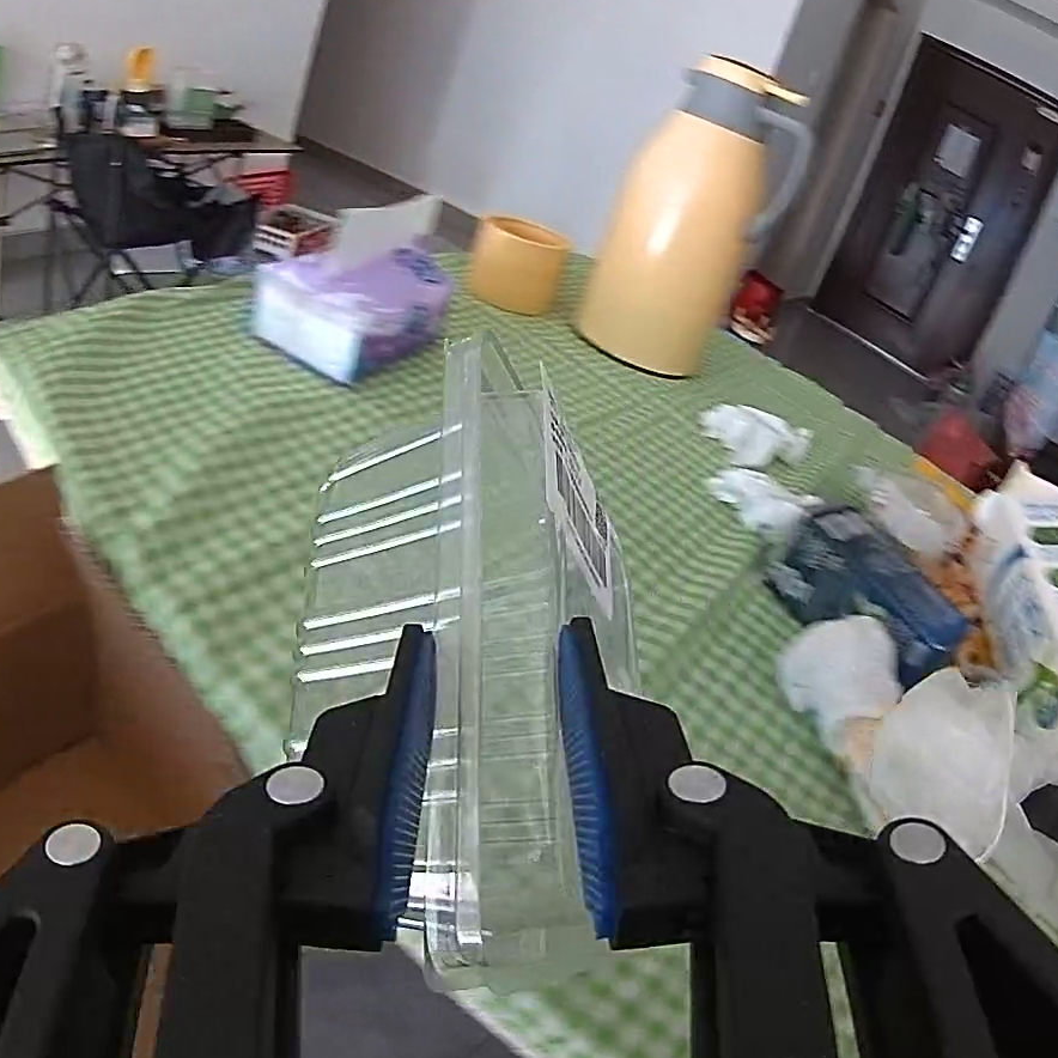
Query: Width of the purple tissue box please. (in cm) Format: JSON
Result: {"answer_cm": 8.2}
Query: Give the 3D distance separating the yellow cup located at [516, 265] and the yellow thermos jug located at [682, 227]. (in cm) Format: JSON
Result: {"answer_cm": 16.7}
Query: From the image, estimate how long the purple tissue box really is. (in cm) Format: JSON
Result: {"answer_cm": 15.0}
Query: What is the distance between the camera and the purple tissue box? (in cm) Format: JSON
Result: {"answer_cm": 48.9}
